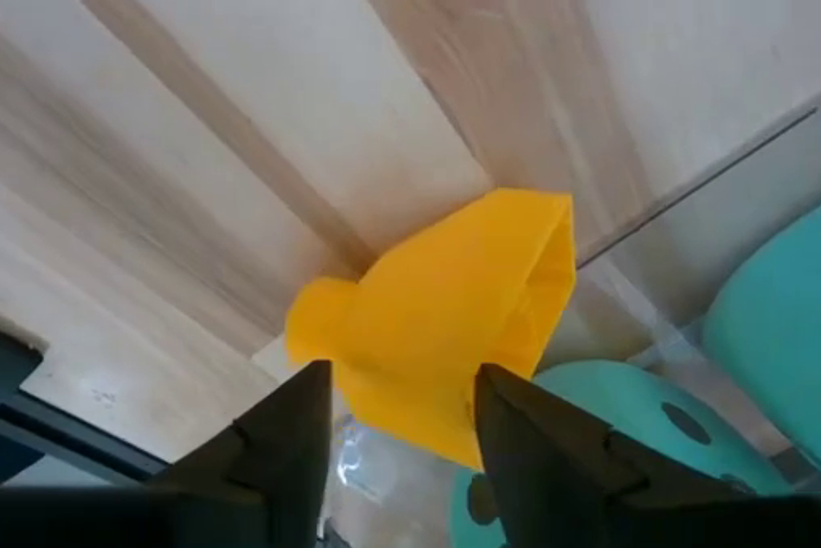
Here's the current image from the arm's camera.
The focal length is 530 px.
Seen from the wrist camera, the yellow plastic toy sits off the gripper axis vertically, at 0.3 inches up.
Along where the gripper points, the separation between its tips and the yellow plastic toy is 0.6 inches.
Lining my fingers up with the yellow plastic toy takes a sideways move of 0.3 inches right.
